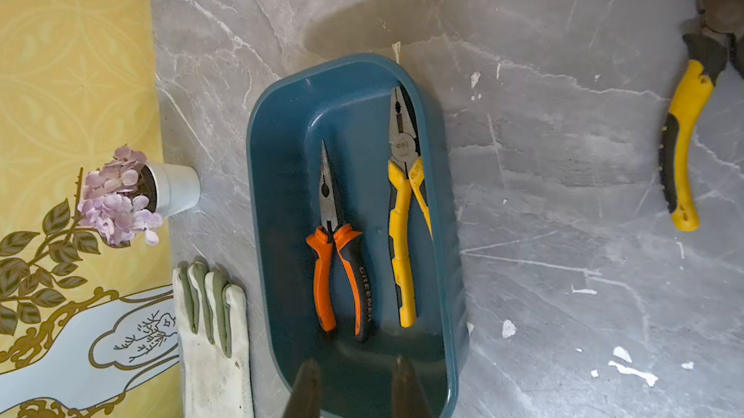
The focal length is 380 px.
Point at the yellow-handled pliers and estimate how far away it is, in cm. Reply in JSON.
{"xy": [733, 36], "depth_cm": 18.7}
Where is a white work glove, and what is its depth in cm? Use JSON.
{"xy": [209, 300], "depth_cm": 45.1}
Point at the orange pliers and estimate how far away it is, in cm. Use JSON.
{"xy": [331, 235], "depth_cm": 32.8}
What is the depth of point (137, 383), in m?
0.542
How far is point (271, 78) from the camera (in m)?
0.385
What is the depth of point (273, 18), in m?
0.378
